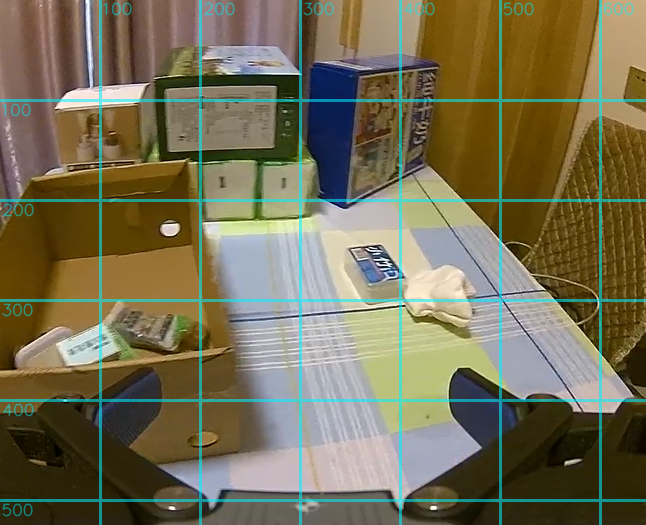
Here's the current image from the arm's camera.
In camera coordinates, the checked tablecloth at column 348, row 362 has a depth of 45.1 centimetres.
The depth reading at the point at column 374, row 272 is 53.3 centimetres.
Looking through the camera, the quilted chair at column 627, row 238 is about 80.6 centimetres away.
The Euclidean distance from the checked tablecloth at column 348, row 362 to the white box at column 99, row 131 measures 46.9 centimetres.
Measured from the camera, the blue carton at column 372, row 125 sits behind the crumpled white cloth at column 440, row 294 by 18.5 centimetres.
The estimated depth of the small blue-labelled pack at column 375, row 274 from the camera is 53.0 centimetres.
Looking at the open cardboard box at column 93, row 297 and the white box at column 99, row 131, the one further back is the white box.
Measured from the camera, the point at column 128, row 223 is 53.6 centimetres away.
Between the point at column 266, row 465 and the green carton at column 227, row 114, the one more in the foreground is the point at column 266, row 465.
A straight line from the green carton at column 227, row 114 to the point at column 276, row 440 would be 42.1 centimetres long.
